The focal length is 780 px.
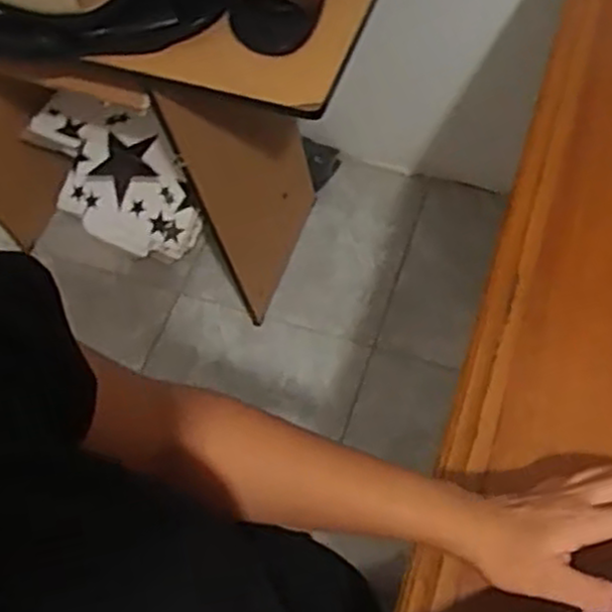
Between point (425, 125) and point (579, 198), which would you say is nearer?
point (579, 198)

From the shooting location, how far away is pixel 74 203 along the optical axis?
4.787 ft

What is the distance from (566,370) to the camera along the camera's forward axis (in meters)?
0.633

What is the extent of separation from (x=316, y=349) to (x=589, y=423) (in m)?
0.916

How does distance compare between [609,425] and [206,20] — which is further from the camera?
[206,20]

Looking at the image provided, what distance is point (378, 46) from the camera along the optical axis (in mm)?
1835

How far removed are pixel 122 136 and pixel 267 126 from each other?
0.297 meters

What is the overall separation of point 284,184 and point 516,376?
2.847ft

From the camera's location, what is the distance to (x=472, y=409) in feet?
2.088

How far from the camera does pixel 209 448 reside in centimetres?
45.1

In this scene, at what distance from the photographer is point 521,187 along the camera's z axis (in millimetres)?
726

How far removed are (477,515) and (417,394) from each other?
0.978 m

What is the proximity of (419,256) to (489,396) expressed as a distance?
0.951 metres

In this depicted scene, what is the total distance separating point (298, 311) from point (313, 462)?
1.073 m

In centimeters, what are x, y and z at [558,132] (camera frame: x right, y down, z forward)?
(24.7, -17.0, 74.1)

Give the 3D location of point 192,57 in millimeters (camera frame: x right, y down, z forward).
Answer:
(-131, -286, 889)

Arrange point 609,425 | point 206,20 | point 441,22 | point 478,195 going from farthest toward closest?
point 441,22
point 478,195
point 206,20
point 609,425

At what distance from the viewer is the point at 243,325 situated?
1551mm

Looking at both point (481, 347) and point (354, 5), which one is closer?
point (481, 347)

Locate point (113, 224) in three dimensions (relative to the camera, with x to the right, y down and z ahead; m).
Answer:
(-0.348, -0.150, 1.439)

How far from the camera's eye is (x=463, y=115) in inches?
58.09

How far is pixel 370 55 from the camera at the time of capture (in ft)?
6.078

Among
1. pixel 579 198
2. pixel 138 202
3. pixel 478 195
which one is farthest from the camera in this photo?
pixel 478 195
